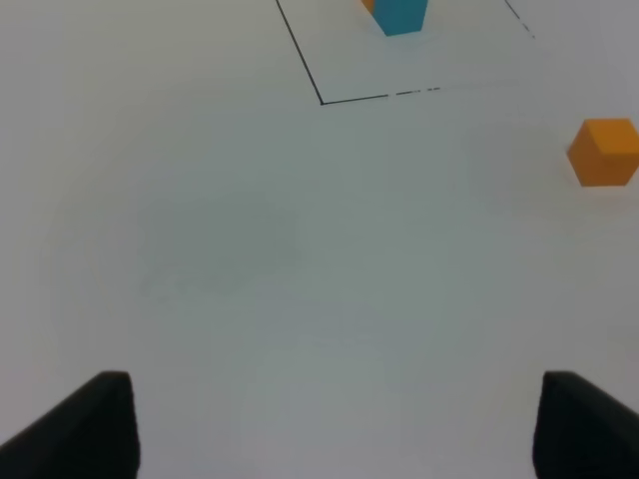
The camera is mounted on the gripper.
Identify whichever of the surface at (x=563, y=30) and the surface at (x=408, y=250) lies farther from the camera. surface at (x=563, y=30)
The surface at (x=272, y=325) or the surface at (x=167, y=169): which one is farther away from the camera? surface at (x=167, y=169)
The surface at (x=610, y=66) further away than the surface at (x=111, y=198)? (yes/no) Yes.
